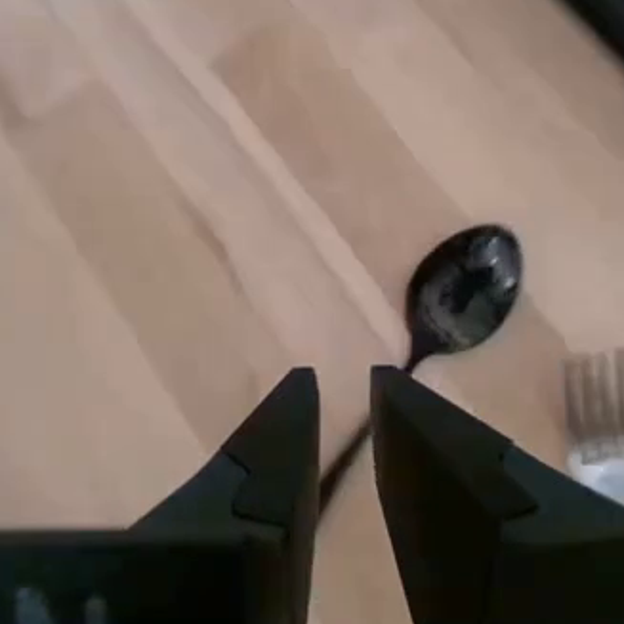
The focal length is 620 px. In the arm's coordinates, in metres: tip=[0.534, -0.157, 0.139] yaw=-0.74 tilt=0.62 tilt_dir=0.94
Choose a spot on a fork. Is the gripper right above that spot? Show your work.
Fork: at (602, 460)
Spot straight below the gripper: (345, 425)
Gap right in the picture ≈ 0.091 m
Gap up in the picture ≈ -0.013 m
Picture right, in the arm's axes = (cos(yaw), sin(yaw)) = (cos(-0.74), sin(-0.74)) = (0.738, -0.674)
Picture up, in the arm's axes = (-sin(yaw), cos(yaw)) = (0.674, 0.738)
Move = gap right × picture right + gap up × picture up = 0.091 × (0.738, -0.674) + (-0.013) × (0.674, 0.738) = (0.058, -0.071) m
Target = tip + move = (0.534, -0.157) + (0.058, -0.071) = (0.592, -0.228) m
Distance to move = √(0.058² + (-0.071)²) = 0.092 m
Lined up (within 0.02 m)? 0.092 ≥ 0.02, so no
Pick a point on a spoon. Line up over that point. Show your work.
Spoon: at (466, 281)
Spot straight below the gripper: (345, 425)
Gap right in the picture ≈ 0.047 m
Gap up in the picture ≈ 0.052 m
Picture right, in the arm's axes = (cos(yaw), sin(yaw)) = (cos(-0.74), sin(-0.74)) = (0.738, -0.674)
Picture up, in the arm's axes = (-sin(yaw), cos(yaw)) = (0.674, 0.738)
Move = gap right × picture right + gap up × picture up = 0.047 × (0.738, -0.674) + 0.052 × (0.674, 0.738) = (0.070, 0.007) m
Target = tip + move = (0.534, -0.157) + (0.070, 0.007) = (0.604, -0.150) m
Distance to move = √(0.070² + 0.007²) = 0.070 m
Lined up before moving (within 0.02 m)? 0.070 ≥ 0.02, so no
